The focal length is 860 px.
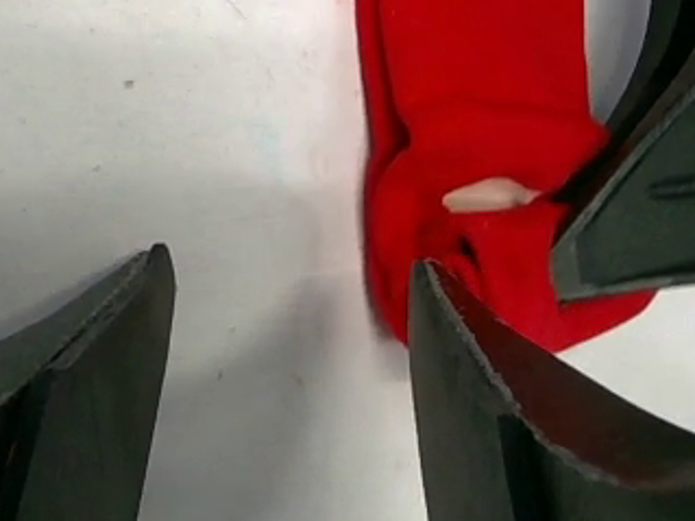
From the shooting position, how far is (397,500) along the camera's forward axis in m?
0.206

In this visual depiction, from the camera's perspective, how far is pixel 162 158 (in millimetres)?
154

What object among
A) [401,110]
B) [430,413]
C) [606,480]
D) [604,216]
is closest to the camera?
[606,480]

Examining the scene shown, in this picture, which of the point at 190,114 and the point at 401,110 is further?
the point at 401,110

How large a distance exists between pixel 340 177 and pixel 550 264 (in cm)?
5.9

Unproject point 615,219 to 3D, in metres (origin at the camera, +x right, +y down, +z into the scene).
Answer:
(0.066, -0.010, 0.212)

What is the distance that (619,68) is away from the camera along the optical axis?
0.879 feet

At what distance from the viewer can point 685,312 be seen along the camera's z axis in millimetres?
306

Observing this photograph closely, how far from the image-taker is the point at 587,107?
0.773 feet

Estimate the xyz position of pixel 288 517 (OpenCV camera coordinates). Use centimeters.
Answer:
(-1.2, 5.3, 18.2)

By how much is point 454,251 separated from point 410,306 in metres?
0.047

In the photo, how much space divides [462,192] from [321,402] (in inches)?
2.24

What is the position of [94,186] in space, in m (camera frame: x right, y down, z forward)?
(-0.044, -0.013, 0.145)

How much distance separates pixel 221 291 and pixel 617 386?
158 millimetres

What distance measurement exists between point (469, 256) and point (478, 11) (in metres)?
0.062

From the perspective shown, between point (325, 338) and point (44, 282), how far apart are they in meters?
0.065

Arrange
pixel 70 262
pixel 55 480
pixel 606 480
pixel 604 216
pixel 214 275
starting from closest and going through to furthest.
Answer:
1. pixel 606 480
2. pixel 55 480
3. pixel 70 262
4. pixel 214 275
5. pixel 604 216

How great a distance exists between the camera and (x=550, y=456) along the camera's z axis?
69 mm

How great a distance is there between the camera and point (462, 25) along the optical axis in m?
0.203

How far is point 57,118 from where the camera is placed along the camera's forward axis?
13.9cm

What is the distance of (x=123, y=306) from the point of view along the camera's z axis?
116 millimetres

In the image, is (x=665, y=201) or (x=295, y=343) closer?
(x=295, y=343)
